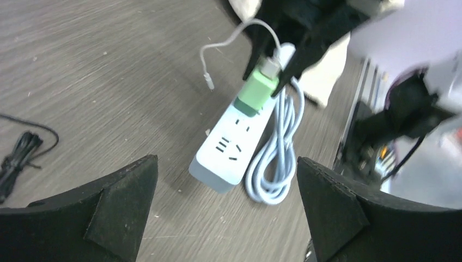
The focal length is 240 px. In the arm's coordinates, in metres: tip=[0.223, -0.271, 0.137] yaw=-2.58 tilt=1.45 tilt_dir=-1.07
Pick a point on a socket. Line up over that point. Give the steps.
Socket: pixel (222, 159)
Going straight down, the gripper lands at: (173, 205)
Error right in the image ≈ 0.017 m
Error up in the image ≈ 0.023 m
Image right, in the arm's axes = (cos(yaw), sin(yaw)) = (cos(-2.58), sin(-2.58)) = (-0.846, -0.533)
Image up, in the arm's axes = (-sin(yaw), cos(yaw)) = (0.533, -0.846)
Move = error right × image right + error up × image up = 0.017 × (-0.846, -0.533) + 0.023 × (0.533, -0.846) = (-0.002, -0.029) m
New position = tip + move = (0.223, -0.271) + (-0.002, -0.029) = (0.221, -0.300) m
Length of the move = √((-0.002)² + (-0.029)²) = 0.029 m
Lined up before the move (within 0.02 m)? 0.029 ≥ 0.02, so no
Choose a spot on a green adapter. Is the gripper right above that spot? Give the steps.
Green adapter: pixel (260, 85)
Going straight down, the gripper lands at: (173, 205)
Error right in the image ≈ 0.038 m
Error up in the image ≈ 0.087 m
Image right, in the arm's axes = (cos(yaw), sin(yaw)) = (cos(-2.58), sin(-2.58)) = (-0.846, -0.533)
Image up, in the arm's axes = (-sin(yaw), cos(yaw)) = (0.533, -0.846)
Move = error right × image right + error up × image up = 0.038 × (-0.846, -0.533) + 0.087 × (0.533, -0.846) = (0.014, -0.094) m
New position = tip + move = (0.223, -0.271) + (0.014, -0.094) = (0.237, -0.365) m
Length of the move = √(0.014² + (-0.094)²) = 0.095 m
Lined up (within 0.02 m)? 0.095 ≥ 0.02, so no
